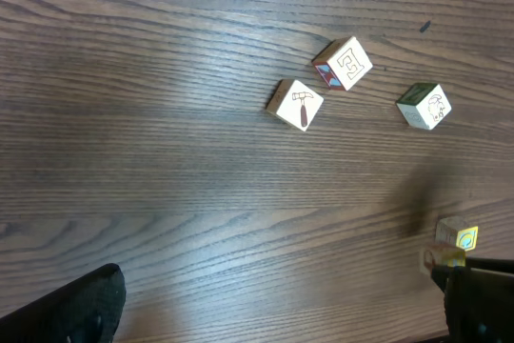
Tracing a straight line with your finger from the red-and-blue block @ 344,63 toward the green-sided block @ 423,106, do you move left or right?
right
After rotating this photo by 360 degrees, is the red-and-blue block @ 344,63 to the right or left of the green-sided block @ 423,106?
left
